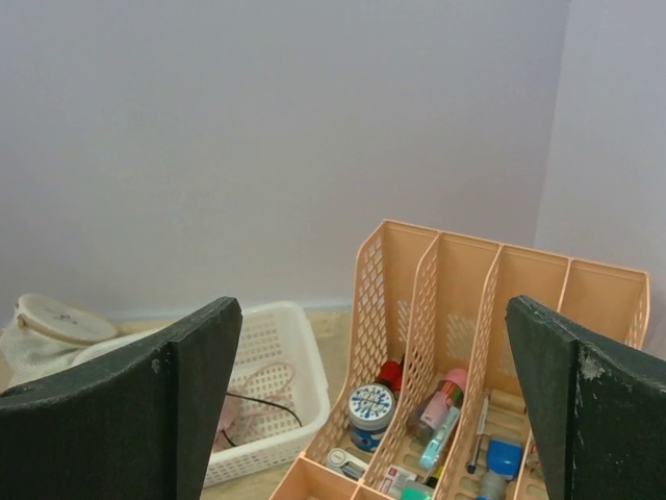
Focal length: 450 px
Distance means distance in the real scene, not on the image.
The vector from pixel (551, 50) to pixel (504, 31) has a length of 7.8 centimeters.
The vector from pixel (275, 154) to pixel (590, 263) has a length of 49.7 centimeters.
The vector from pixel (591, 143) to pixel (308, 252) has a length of 50.1 centimeters.
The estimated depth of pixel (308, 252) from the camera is 84.8 centimeters.
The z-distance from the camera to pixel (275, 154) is 74.7 centimeters.
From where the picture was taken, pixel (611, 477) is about 7.9 centimeters away.
